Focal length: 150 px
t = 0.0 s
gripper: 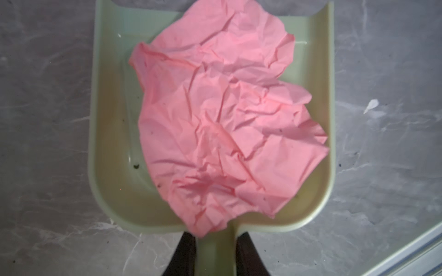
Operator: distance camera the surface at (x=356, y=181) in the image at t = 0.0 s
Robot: 13.9 cm
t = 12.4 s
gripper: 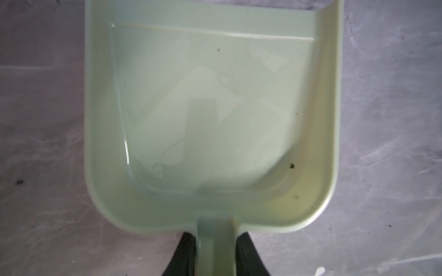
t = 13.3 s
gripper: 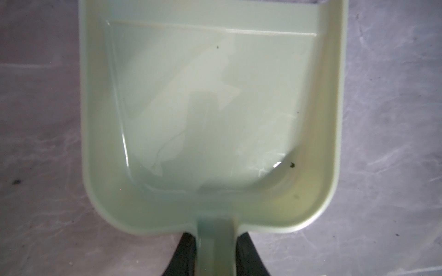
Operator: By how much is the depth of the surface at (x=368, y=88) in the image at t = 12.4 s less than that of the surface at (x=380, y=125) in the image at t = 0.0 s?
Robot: 2.3 cm
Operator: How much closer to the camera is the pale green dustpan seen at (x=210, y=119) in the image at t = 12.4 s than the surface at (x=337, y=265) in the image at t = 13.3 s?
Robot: 2.7 cm
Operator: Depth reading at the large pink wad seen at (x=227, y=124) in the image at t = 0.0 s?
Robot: 6.8 cm
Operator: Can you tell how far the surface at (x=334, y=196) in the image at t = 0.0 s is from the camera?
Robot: 14.2 cm
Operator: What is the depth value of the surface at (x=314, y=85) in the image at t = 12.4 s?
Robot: 9.8 cm
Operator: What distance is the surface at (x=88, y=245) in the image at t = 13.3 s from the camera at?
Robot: 9.9 cm
